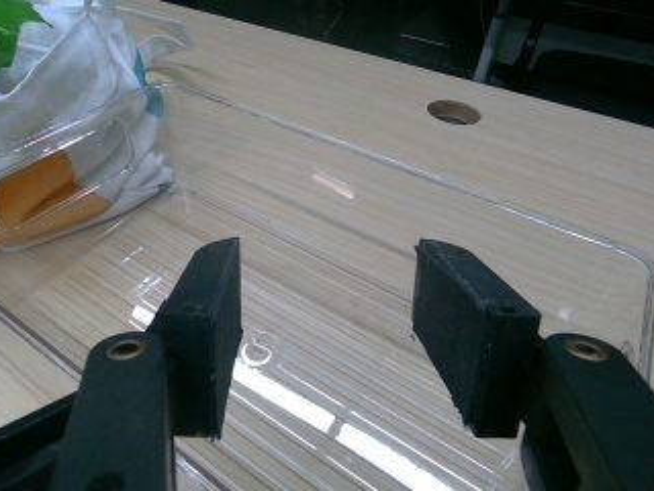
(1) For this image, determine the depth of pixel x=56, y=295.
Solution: 230 millimeters
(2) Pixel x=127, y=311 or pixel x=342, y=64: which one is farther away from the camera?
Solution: pixel x=342, y=64
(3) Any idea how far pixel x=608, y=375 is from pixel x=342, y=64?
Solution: 477 millimeters
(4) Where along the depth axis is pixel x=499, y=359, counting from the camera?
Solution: 75 millimeters
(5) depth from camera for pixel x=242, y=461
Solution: 180 millimeters
